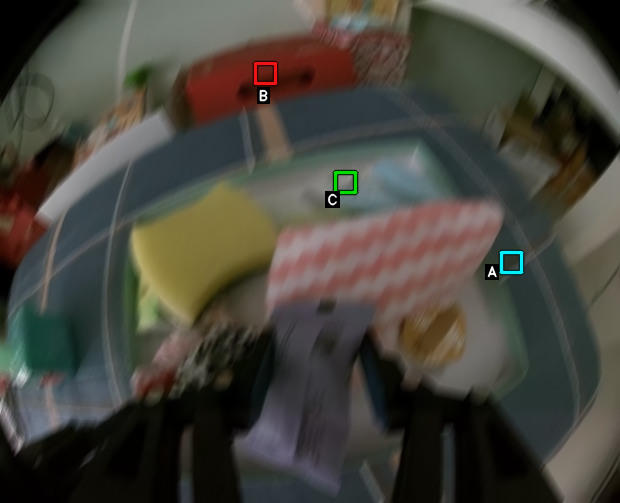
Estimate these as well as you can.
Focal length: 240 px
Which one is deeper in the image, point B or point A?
Point B
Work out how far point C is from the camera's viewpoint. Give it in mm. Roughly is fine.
211 millimetres
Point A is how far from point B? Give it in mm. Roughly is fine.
479 millimetres
